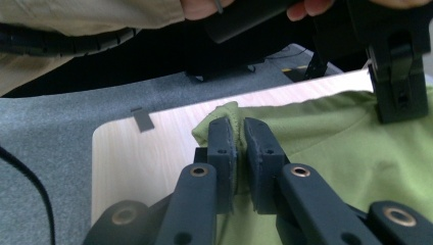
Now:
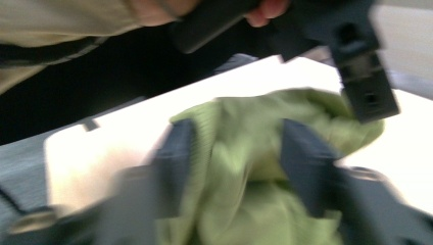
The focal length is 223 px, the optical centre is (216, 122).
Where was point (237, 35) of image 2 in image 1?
[299, 21]
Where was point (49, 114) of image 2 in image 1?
[92, 73]
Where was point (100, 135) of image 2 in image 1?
[155, 138]
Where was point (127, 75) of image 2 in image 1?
[174, 46]
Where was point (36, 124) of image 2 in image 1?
[79, 80]
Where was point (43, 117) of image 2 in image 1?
[86, 75]
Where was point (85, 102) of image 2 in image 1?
[128, 67]
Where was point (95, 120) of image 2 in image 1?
[149, 115]
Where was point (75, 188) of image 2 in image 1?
hidden
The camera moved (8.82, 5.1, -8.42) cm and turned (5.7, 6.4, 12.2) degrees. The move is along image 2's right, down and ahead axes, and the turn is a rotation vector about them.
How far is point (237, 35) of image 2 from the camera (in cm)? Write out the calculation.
Match in image 1: (299, 21)
Lens distortion: small
Corrected for the turn = (299, 21) rotated by (-5.7, -6.4, -12.2) degrees = (250, 38)
Disparity in x = 250 - 237 = 13 px
Pixels from centre = 250 - 216 = 34 px
Depth = (focal length * move right - pixels from centre * move ahead) / disparity = (223 * 8.82 - 34 * (-8.42)) / 13 = (1966.86 - (-286.28)) / 13 = 2253.14 / 13 = 173.3 cm
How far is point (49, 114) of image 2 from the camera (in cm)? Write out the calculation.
Match in image 1: (92, 73)
Lens distortion: small
Corrected for the turn = (92, 73) rotated by (-5.7, -6.4, -12.2) degrees = (53, 124)
Disparity in y = 124 - 114 = 10 px
Pixels from centre = 124 - 122 = 2 px
Depth = (focal length * move down - pixels from centre * move ahead) / disparity = (223 * 5.1 - 2 * (-8.42)) / 10 = (1137.3 - (-16.84)) / 10 = 1154.14 / 10 = 115.4 cm
